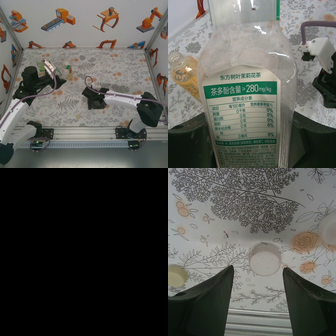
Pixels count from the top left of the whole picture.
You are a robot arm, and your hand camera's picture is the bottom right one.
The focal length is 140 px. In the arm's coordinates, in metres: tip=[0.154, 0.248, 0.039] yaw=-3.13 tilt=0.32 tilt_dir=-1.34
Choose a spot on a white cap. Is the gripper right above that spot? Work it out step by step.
White cap: pixel (265, 259)
Spot straight below the gripper: (259, 259)
Offset right in the picture ≈ 0.008 m
Offset up in the picture ≈ 0.000 m
Picture right, in the arm's axes = (cos(yaw), sin(yaw)) = (cos(-3.13), sin(-3.13)) = (-1.000, -0.012)
Picture up, in the arm's axes = (-sin(yaw), cos(yaw)) = (0.012, -1.000)
Move = offset right × picture right + offset up × picture up = 0.008 × (-1.000, -0.012) + 0.000 × (0.012, -1.000) = (-0.008, 0.000) m
New position = tip + move = (0.154, 0.248) + (-0.008, 0.000) = (0.146, 0.248) m
Length of the move = √((-0.008)² + 0.000²) = 0.008 m
Lined up (within 0.02 m)? 0.008 < 0.02, so yes
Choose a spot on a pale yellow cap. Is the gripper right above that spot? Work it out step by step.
Pale yellow cap: pixel (175, 275)
Spot straight below the gripper: (259, 259)
Offset right in the picture ≈ -0.114 m
Offset up in the picture ≈ -0.032 m
Picture right, in the arm's axes = (cos(yaw), sin(yaw)) = (cos(-3.13), sin(-3.13)) = (-1.000, -0.012)
Picture up, in the arm's axes = (-sin(yaw), cos(yaw)) = (0.012, -1.000)
Move = offset right × picture right + offset up × picture up = -0.114 × (-1.000, -0.012) + (-0.032) × (0.012, -1.000) = (0.114, 0.033) m
New position = tip + move = (0.154, 0.248) + (0.114, 0.033) = (0.268, 0.281) m
Length of the move = √(0.114² + 0.033²) = 0.119 m
Lined up (within 0.02 m)? 0.119 ≥ 0.02, so no
